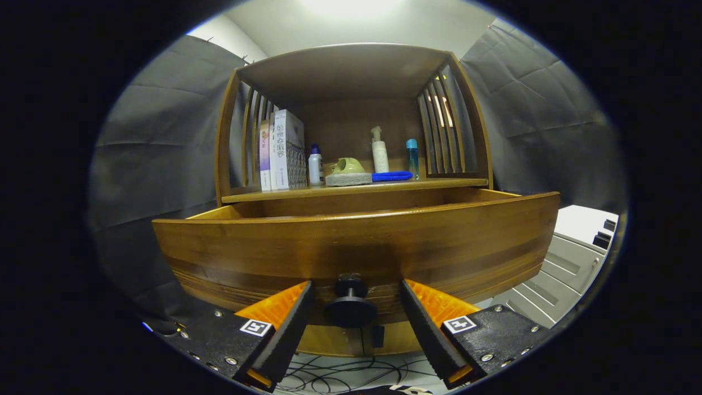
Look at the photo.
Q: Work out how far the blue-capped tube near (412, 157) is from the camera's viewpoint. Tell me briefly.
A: The depth of the blue-capped tube near (412, 157) is 538 millimeters.
